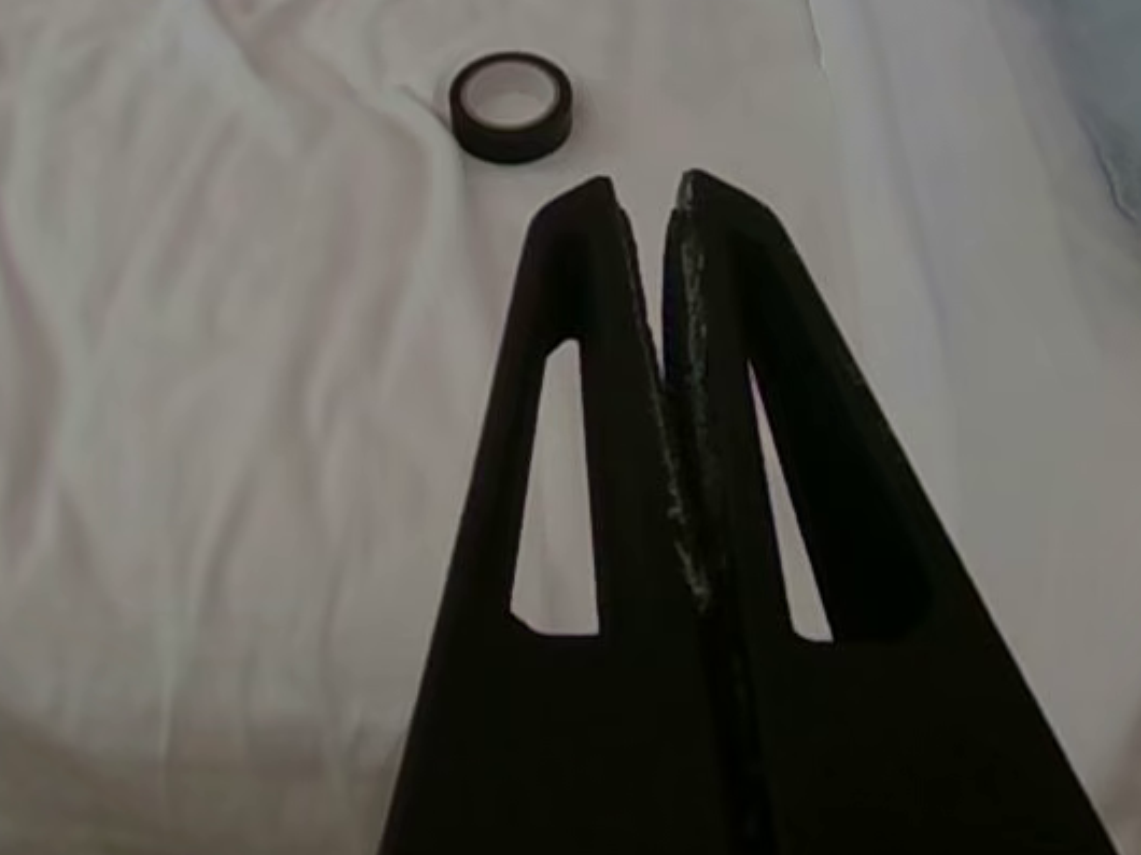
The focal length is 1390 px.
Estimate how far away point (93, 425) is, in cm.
49.4
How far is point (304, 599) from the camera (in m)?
0.453
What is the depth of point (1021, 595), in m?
0.402
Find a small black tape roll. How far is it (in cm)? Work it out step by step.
Pixel: (513, 108)
Edges: (448, 108), (573, 108)
Size in the image = 573 − 448 = 125 px
Actual size ≈ 5.5 cm
Depth = focal length × actual size / size in the image = 1390 × 5.5 / 125 = 61.2 cm
